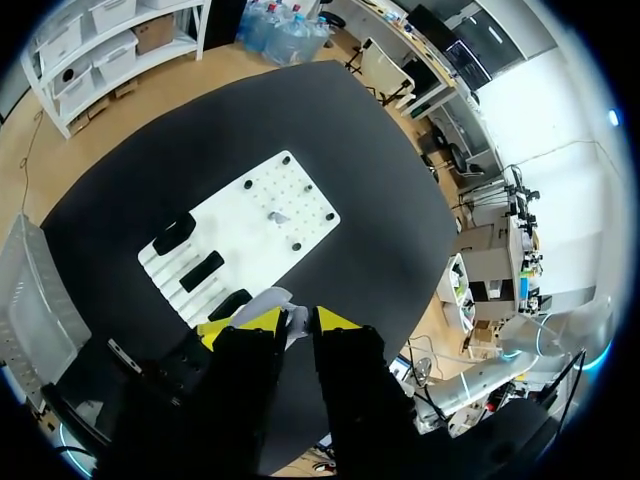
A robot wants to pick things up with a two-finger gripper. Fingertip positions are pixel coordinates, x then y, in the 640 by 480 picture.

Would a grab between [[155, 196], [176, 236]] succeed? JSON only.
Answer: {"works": false, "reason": "finger_hits_object"}

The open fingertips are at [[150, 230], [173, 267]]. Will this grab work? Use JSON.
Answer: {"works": true}

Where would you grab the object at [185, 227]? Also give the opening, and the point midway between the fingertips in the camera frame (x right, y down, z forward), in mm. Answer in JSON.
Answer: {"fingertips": [[166, 223], [186, 251]], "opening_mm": 49, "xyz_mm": [-177, 5, 248]}

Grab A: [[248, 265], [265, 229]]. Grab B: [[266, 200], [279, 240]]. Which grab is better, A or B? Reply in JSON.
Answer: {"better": "B", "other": "misses"}

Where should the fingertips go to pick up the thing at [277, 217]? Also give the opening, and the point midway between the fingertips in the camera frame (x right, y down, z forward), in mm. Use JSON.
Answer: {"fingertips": [[267, 238], [283, 204]], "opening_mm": 58, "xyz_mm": [-47, -18, 312]}

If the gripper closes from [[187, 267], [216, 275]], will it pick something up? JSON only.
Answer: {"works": false, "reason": "slips"}

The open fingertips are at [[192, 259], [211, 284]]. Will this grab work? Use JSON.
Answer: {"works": true}

